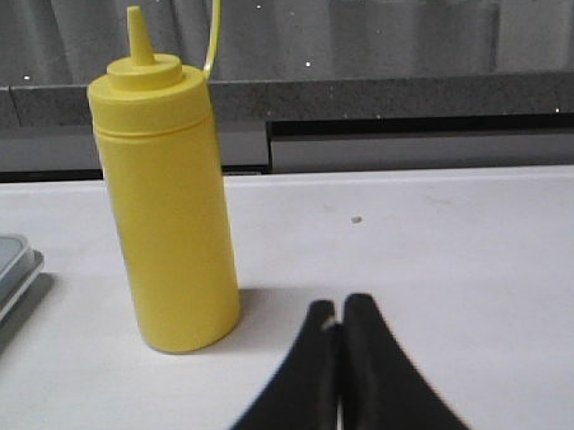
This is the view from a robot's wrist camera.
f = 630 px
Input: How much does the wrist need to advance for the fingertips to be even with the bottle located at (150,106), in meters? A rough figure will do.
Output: 0.20 meters
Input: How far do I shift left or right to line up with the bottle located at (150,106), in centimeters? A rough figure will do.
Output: left 10 centimeters
